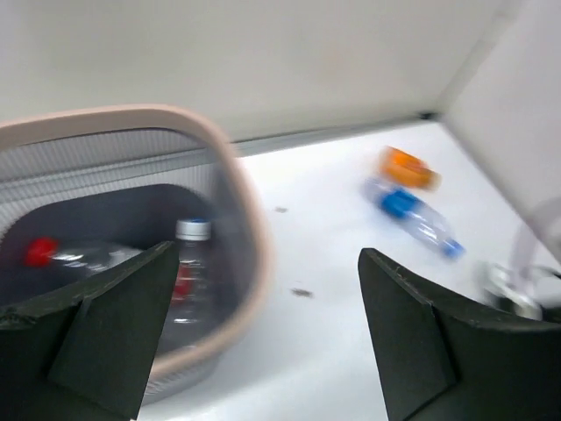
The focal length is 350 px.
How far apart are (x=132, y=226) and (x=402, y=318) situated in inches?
15.98

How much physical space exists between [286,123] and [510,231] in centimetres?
54.5

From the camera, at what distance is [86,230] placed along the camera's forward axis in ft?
1.32

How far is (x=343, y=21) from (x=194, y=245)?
461 mm

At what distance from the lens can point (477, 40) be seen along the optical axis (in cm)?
76.3

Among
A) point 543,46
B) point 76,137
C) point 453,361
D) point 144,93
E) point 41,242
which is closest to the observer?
point 453,361

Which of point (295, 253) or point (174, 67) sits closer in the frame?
point (174, 67)

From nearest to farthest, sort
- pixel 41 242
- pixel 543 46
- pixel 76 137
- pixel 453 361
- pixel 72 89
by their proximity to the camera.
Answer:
pixel 453 361 → pixel 76 137 → pixel 41 242 → pixel 72 89 → pixel 543 46

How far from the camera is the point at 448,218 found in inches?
28.79

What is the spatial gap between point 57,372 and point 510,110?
925 mm

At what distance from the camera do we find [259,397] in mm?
483

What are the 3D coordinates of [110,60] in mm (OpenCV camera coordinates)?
(-249, -226, 501)

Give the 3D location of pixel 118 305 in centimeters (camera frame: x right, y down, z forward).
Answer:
(-4.6, 2.6, 9.7)

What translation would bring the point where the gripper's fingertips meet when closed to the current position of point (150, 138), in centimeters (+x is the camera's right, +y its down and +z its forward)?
(-12.5, -9.3, 19.7)

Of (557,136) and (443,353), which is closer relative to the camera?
(443,353)

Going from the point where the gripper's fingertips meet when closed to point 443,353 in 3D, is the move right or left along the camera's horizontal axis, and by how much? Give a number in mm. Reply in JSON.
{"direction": "right", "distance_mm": 40}

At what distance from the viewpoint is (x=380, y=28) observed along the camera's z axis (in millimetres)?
637

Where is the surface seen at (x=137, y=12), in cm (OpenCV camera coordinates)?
(-19.4, -27.2, 46.1)

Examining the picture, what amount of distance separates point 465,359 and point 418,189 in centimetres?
75.4

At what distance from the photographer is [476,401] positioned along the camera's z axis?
0.211 feet

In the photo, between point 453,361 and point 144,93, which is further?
point 144,93

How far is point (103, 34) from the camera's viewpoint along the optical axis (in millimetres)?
469

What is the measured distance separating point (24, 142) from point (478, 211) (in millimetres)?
810

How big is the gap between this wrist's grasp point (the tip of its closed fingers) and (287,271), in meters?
0.46

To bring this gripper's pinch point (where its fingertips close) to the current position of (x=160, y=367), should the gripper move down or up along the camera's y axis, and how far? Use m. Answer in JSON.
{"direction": "down", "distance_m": 0.077}

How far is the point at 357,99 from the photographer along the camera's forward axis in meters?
0.78

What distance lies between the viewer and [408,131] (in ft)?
2.85
